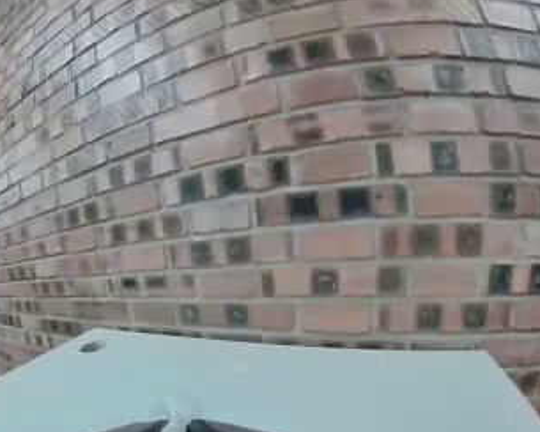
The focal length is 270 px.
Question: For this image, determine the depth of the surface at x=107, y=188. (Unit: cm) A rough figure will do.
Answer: 51 centimetres.

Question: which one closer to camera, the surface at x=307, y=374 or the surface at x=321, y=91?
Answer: The surface at x=307, y=374.

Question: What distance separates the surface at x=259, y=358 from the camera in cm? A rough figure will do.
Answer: 39 centimetres.

